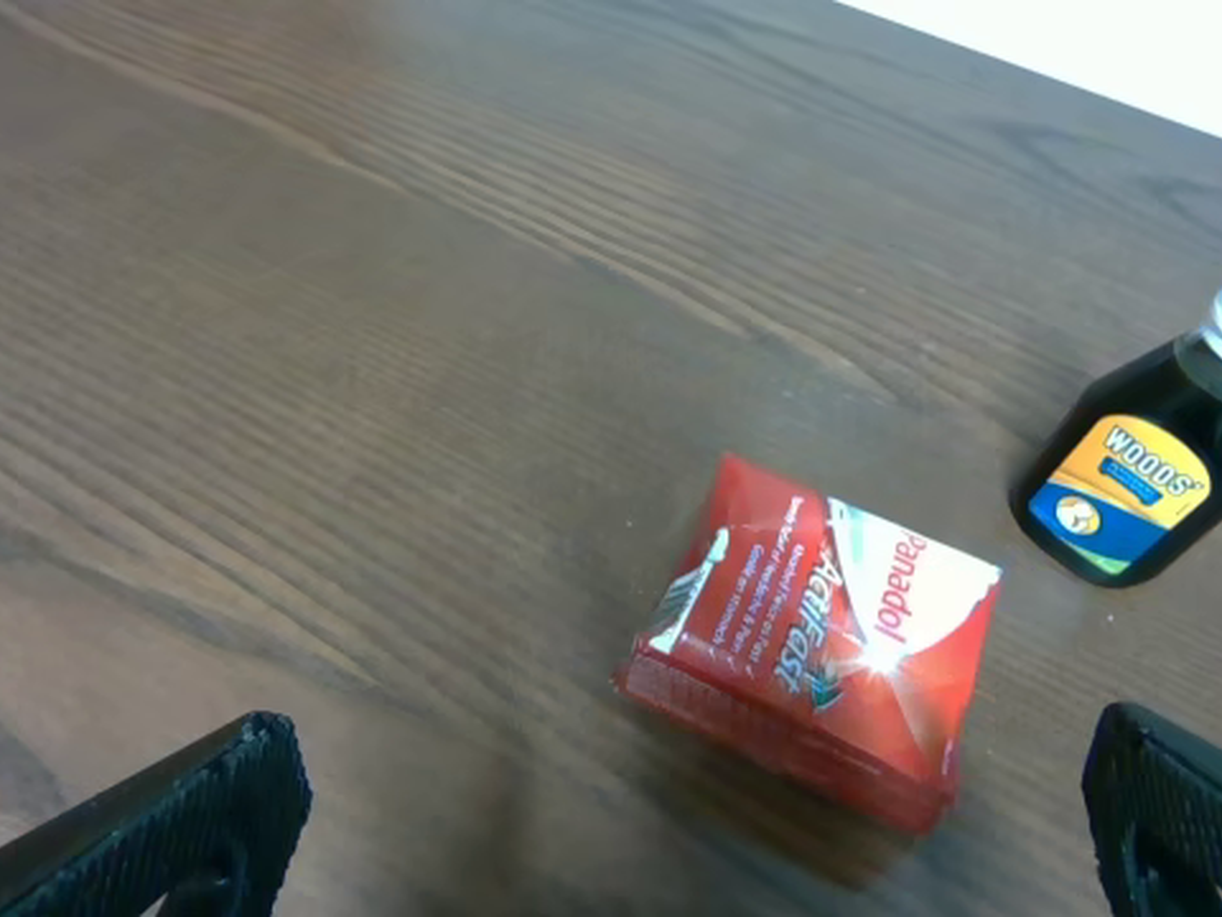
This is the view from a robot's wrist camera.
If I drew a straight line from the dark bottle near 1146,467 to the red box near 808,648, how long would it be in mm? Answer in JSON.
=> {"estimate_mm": 115}
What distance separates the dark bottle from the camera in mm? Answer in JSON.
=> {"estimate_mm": 234}
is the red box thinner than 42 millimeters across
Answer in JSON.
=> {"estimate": false}
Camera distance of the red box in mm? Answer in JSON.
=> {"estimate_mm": 204}
